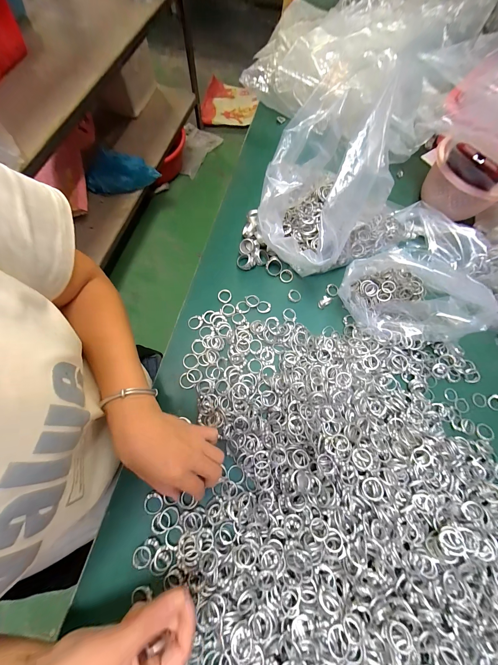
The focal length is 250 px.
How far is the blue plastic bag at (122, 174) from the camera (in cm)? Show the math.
Edges: (89, 160), (157, 179)
Real size: about 29.2 cm
Size in the image = sqrt((157 - 89)^2 + (179 - 160)^2) = 71 px
Depth = focal length * real size / size in the image = 250 * 29.2 / 71 = 102.8 cm
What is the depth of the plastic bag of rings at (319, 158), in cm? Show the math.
Edges: (387, 68), (295, 271)
Real size: about 30.1 cm
Size in the image = sqrt((387 - 295)^2 + (271 - 68)^2) = 223 px
Depth = focal length * real size / size in the image = 250 * 30.1 / 223 = 33.7 cm
